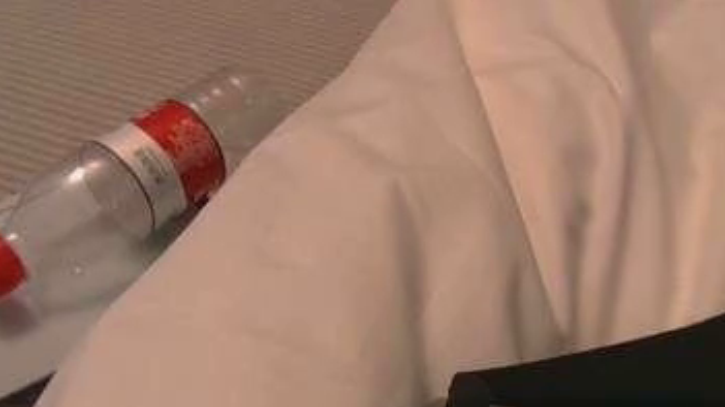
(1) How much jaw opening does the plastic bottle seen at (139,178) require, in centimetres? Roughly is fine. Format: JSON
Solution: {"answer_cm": 7}
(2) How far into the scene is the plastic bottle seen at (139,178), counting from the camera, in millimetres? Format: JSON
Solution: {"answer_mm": 465}
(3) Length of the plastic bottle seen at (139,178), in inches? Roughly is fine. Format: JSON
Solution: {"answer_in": 8}
